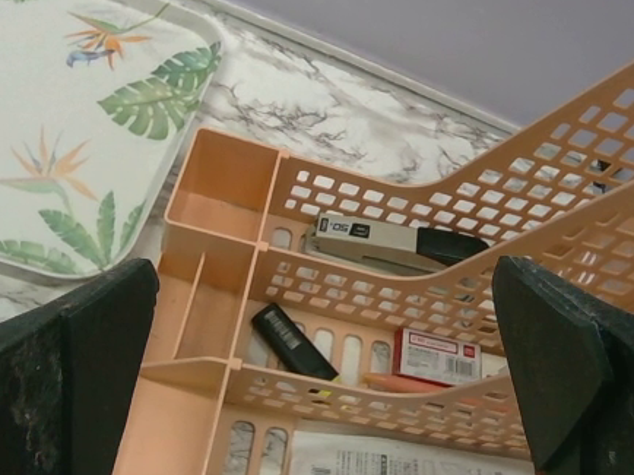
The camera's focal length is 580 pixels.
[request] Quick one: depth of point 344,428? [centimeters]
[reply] Approximately 41.3 cm.
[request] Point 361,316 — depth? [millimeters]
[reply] 453 mm or so.
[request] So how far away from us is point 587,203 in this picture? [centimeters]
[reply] About 29.9 cm.
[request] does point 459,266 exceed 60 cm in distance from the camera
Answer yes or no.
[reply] no
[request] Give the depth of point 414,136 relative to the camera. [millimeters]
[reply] 595 mm, roughly.
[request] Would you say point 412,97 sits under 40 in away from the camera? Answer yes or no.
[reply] yes
